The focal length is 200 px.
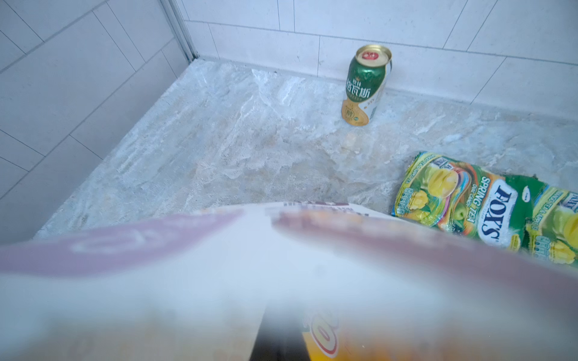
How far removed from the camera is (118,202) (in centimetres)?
39.7

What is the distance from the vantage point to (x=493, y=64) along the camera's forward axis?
1.183 feet

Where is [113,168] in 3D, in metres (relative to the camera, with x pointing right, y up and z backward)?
(-0.357, 0.055, -0.440)

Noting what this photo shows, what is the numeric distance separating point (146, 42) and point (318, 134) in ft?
1.665

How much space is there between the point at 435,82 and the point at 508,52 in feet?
0.325

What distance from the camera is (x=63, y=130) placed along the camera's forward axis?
0.434m

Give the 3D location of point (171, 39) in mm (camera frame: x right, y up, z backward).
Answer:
(-304, 414, -577)

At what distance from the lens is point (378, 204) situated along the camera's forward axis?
1.086 feet

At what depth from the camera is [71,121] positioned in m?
0.443

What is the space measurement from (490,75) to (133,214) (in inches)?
27.67

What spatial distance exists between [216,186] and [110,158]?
274 mm

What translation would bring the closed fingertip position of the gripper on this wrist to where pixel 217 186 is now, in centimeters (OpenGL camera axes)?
(-11.5, 6.5, -29.0)

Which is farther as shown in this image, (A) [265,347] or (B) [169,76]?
(B) [169,76]

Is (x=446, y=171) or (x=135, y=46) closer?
(x=446, y=171)

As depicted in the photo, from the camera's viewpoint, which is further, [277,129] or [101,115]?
[101,115]

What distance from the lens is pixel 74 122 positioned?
44.8cm

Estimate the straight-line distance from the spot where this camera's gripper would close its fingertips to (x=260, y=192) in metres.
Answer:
0.280

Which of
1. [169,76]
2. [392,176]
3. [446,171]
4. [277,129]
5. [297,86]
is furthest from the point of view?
[169,76]

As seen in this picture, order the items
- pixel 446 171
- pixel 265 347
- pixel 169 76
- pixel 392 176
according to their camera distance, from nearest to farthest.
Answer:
pixel 265 347
pixel 446 171
pixel 392 176
pixel 169 76

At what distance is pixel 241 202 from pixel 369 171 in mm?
234

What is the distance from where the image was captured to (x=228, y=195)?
373mm

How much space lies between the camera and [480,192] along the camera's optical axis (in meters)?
0.284

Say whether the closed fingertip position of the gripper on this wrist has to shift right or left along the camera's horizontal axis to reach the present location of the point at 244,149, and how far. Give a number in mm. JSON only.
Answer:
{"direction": "left", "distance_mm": 71}

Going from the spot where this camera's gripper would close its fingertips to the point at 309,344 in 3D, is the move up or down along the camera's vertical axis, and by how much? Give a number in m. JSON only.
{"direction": "down", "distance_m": 0.065}

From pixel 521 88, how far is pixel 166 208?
0.682 m

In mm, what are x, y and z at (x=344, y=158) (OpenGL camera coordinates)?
(122, 62, -378)

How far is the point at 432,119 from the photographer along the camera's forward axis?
0.393 meters
